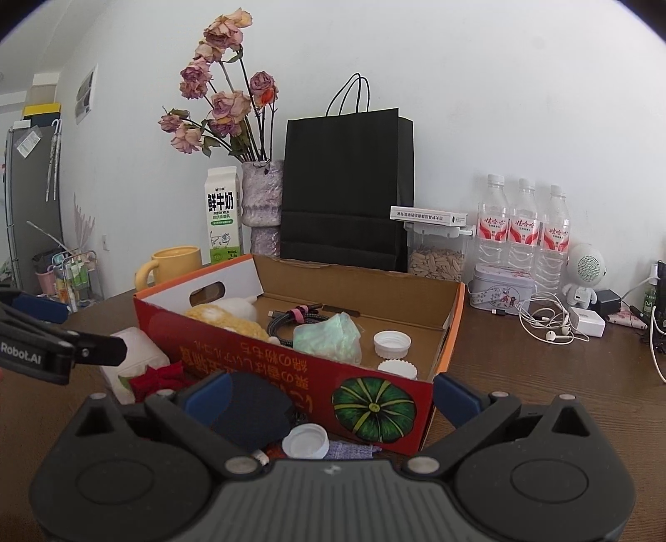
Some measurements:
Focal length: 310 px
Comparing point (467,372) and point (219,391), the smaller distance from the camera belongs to point (219,391).
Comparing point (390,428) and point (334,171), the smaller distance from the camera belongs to point (390,428).
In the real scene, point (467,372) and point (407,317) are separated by 12.5 centimeters, point to point.
